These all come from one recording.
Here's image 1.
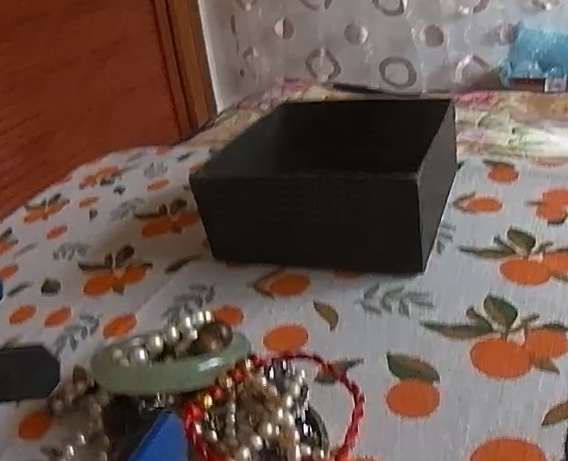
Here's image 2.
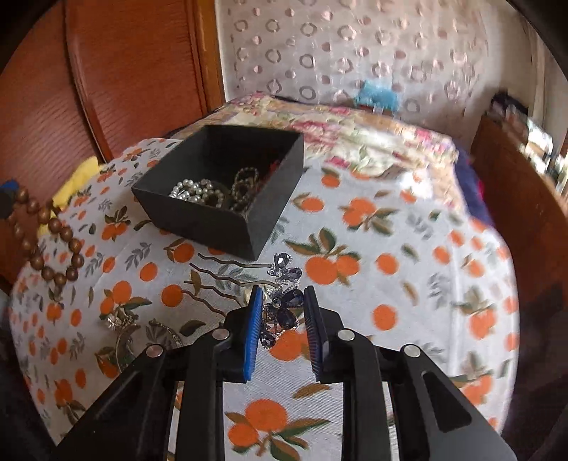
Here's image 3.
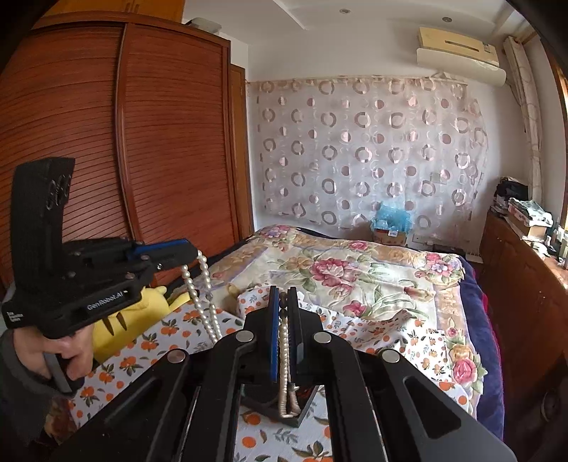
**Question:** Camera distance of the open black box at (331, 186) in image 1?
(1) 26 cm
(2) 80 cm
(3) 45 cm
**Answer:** (1)

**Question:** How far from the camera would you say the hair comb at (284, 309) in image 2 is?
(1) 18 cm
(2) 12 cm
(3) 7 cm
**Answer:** (2)

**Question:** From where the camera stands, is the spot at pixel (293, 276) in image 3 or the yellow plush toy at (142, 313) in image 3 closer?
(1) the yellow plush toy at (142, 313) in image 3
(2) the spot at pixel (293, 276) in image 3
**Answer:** (1)

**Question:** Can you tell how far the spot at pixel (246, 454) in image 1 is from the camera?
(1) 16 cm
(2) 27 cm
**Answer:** (1)

